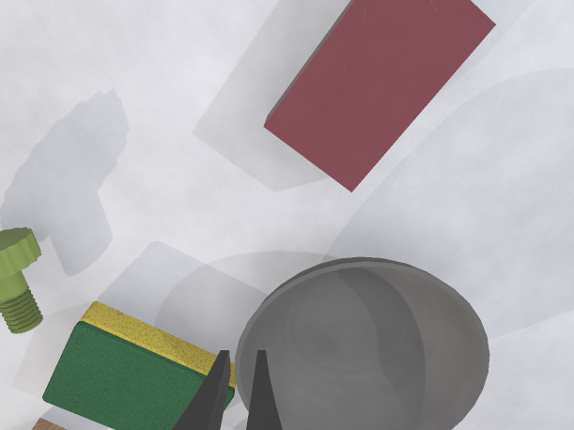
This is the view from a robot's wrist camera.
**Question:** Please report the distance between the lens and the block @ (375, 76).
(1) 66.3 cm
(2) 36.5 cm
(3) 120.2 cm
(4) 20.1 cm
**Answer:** (4)

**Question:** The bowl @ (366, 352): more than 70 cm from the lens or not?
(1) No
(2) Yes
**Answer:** (1)

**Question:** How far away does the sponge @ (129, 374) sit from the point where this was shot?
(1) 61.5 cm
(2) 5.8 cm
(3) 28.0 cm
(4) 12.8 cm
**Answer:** (3)

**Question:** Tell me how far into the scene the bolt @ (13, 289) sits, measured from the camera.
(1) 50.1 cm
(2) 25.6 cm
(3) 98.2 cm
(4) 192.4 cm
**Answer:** (2)

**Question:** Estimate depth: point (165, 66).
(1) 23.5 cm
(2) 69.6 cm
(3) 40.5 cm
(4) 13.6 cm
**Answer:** (1)

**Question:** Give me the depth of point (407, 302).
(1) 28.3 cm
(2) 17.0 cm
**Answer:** (1)

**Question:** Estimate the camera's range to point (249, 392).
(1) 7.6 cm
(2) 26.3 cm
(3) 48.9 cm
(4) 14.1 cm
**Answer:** (2)

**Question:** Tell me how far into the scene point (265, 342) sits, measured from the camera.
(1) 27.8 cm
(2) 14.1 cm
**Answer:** (1)

